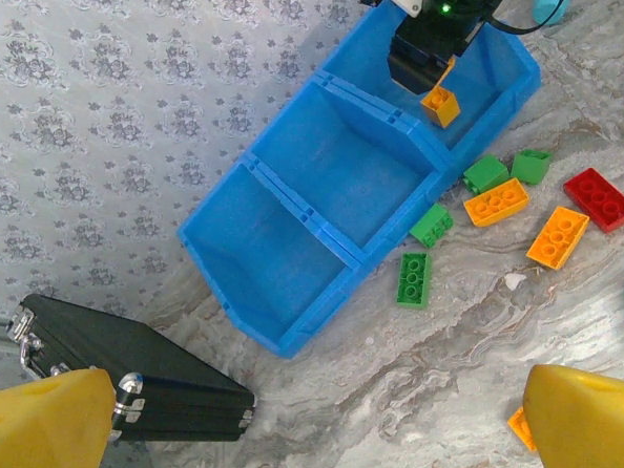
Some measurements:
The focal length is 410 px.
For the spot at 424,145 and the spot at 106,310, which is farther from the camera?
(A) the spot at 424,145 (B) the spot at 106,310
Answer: B
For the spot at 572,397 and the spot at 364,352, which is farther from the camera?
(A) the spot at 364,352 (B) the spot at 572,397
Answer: A
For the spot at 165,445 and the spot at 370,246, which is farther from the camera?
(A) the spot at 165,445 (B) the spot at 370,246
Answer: A
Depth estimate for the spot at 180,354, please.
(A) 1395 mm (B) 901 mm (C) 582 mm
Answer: C
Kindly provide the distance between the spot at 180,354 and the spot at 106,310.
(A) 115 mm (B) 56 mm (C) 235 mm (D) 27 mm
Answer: C
